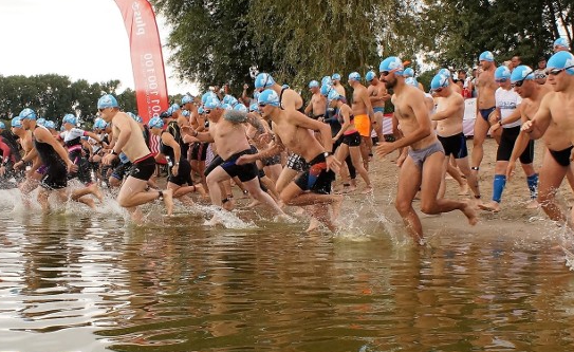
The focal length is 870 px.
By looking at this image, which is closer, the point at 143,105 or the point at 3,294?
the point at 3,294

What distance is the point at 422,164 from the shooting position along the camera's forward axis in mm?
8602

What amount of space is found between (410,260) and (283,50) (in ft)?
63.4

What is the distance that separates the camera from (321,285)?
6343 mm

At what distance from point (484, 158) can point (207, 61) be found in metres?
16.0

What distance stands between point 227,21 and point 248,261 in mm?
23476

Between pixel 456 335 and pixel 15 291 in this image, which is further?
pixel 15 291

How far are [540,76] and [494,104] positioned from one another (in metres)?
3.55

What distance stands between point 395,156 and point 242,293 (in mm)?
15413

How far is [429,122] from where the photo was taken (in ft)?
27.1

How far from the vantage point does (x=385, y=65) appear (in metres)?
8.48

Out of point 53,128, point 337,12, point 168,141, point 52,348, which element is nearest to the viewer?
point 52,348

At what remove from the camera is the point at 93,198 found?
17.8 meters

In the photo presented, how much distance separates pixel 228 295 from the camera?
5.97 m

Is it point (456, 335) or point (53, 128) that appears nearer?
point (456, 335)

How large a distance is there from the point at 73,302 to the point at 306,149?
5106mm

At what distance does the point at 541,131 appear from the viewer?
7.45m

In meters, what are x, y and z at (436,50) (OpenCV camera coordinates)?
(4.44, -3.74, 25.75)

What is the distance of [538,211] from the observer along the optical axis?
434 inches

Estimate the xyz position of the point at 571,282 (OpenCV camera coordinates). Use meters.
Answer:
(2.05, 0.77, 6.29)

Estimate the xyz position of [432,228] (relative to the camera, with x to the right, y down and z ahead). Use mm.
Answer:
(1780, 644, 10645)

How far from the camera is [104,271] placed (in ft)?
23.9

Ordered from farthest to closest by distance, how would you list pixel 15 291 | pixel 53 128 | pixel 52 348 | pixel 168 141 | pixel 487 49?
1. pixel 487 49
2. pixel 53 128
3. pixel 168 141
4. pixel 15 291
5. pixel 52 348
